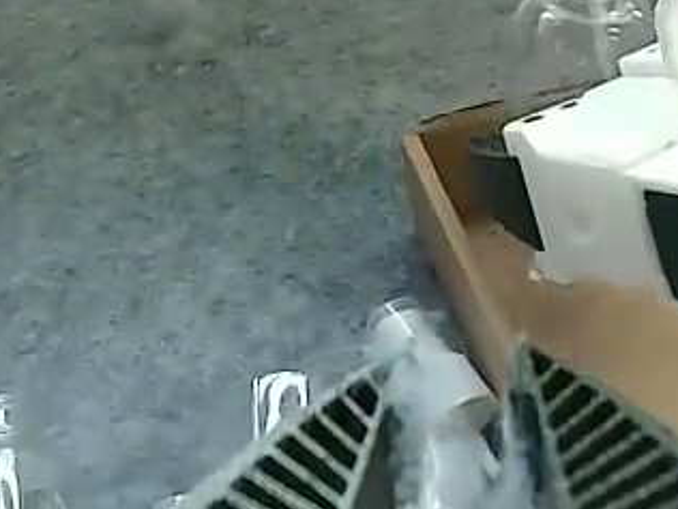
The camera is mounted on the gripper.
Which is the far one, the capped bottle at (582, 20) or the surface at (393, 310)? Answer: surface at (393, 310)
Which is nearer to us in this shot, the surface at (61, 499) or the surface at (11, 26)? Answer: surface at (61, 499)
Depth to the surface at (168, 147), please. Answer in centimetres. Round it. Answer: 36
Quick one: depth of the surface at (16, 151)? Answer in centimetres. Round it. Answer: 36
